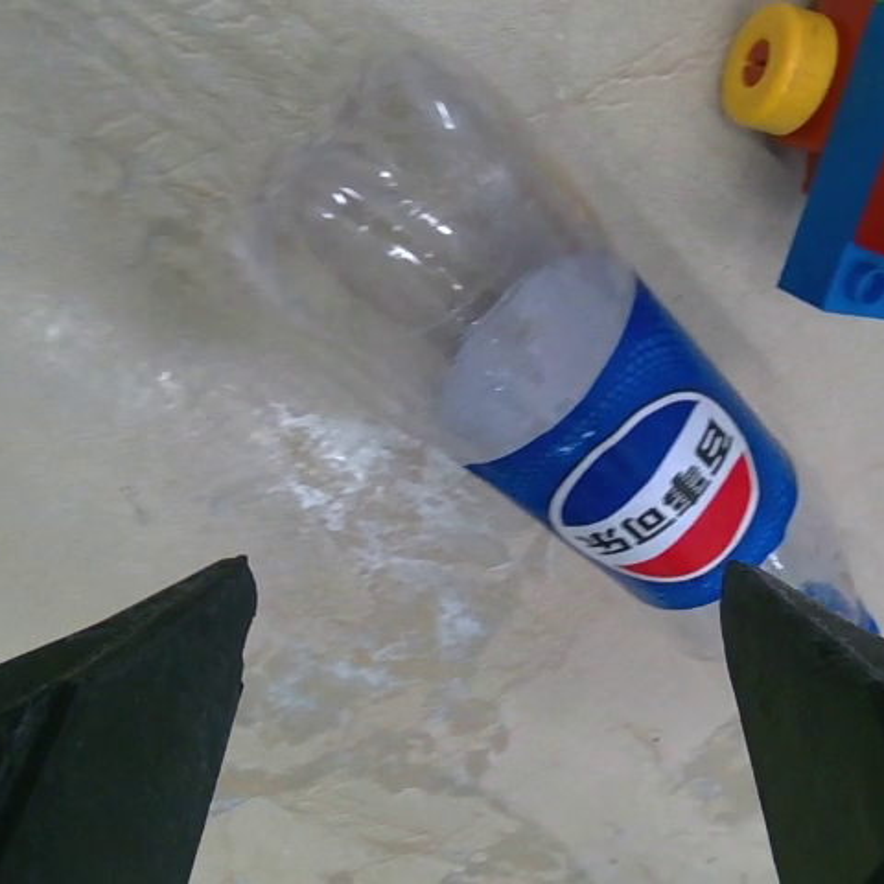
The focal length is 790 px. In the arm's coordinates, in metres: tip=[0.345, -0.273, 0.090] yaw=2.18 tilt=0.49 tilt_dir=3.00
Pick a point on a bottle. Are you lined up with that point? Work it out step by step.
Bottle: at (437, 262)
Going straight down, the gripper lands at: (398, 412)
Gap right in the picture ~ 0.012 m
Gap up in the picture ~ 0.040 m
Picture right, in the arm's axes = (cos(yaw), sin(yaw)) = (cos(2.18), sin(2.18)) = (-0.572, 0.820)
Picture up, in the arm's axes = (-sin(yaw), cos(yaw)) = (-0.820, -0.572)
Move = gap right * picture right + gap up * picture up = 0.012 * (-0.572, 0.820) + 0.040 * (-0.820, -0.572) = (-0.040, -0.013) m
Target = tip + move = (0.345, -0.273) + (-0.040, -0.013) = (0.305, -0.286) m
Distance to move = sqrt((-0.040)**2 + (-0.013)**2) = 0.042 m
Lined up (within 0.02 m)? 0.042 >= 0.02, so no
